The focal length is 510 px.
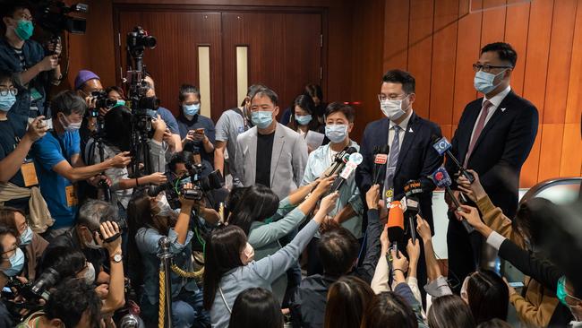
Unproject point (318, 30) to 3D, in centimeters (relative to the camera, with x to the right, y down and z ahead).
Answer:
(28, -138, 522)

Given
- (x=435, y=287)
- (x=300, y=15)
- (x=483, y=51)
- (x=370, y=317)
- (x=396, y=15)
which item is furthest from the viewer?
(x=300, y=15)

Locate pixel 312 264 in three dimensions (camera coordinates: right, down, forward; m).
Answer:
(0.12, 0.58, 2.91)

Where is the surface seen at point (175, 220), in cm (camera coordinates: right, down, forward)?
(-58, 29, 255)

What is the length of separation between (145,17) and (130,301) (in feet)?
10.8

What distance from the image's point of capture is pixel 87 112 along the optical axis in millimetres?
3307

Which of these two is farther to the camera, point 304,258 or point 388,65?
point 388,65

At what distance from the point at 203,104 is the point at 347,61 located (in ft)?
5.10

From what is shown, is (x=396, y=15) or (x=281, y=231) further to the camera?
(x=396, y=15)

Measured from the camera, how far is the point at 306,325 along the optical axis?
2.06m

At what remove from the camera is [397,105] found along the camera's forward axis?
292 cm

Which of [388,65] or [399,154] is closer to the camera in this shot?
[399,154]

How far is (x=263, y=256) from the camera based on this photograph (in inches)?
100

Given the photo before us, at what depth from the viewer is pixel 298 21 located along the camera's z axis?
5.18 m

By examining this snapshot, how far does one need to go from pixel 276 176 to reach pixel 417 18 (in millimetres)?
1978

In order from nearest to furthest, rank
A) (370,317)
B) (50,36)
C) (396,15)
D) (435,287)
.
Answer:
(370,317) < (435,287) < (50,36) < (396,15)

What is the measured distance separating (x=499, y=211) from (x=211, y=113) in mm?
3415

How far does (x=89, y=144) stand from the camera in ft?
10.2

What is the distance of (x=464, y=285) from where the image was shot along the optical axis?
6.75 ft

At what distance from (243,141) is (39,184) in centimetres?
128

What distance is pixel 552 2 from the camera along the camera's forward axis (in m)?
4.41

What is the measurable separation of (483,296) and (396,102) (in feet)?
4.42

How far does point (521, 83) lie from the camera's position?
4508 mm
